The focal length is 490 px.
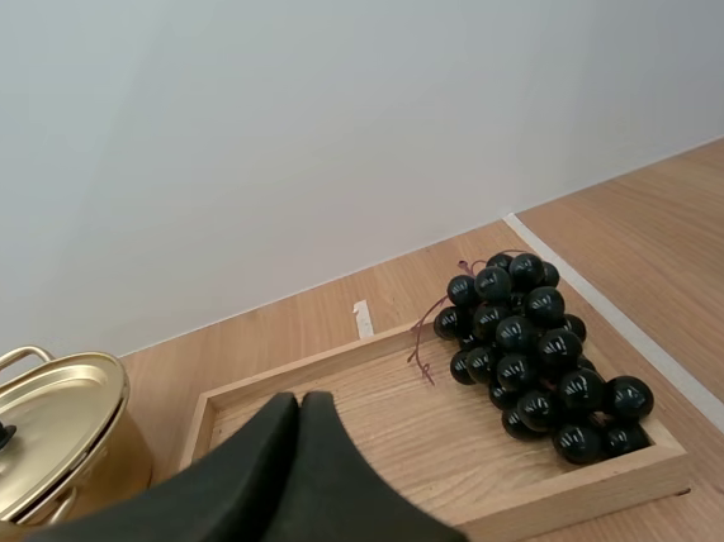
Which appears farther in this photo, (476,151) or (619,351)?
(476,151)

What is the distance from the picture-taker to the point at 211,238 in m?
0.467

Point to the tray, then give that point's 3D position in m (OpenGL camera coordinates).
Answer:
[417, 415], at (0.034, -0.088, -0.296)

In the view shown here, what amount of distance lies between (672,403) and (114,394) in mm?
326

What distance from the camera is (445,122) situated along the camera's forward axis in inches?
17.42

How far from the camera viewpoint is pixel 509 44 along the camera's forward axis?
41.9cm

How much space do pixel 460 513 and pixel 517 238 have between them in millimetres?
286

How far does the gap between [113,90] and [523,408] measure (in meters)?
0.389

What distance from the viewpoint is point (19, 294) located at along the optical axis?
1.541 feet

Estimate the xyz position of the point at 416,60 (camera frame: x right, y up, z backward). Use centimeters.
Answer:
(4.6, 17.8, -41.6)

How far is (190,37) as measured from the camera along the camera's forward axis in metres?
0.388

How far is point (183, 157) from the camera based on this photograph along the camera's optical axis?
1.409ft

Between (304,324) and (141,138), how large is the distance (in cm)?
21.5

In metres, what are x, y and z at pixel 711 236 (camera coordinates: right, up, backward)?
(0.256, 0.026, -0.360)

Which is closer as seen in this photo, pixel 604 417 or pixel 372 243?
pixel 604 417

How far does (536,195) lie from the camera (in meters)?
0.485

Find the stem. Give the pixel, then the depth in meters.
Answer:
[417,341], 0.336 meters

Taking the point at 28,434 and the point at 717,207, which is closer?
the point at 28,434

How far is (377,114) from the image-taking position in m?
0.432
